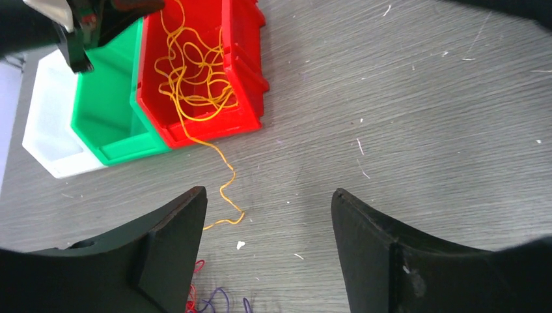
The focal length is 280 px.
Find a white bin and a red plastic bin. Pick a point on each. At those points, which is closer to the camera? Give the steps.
White bin: pixel (52, 143), depth ~ 42.2 cm
Red plastic bin: pixel (236, 15), depth ~ 27.3 cm
Depths: 27.3 < 42.2
Closer to the camera: red plastic bin
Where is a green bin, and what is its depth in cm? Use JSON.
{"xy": [116, 130], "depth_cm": 38.9}
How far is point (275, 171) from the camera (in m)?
0.289
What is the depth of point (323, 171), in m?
0.265
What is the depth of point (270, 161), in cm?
29.4
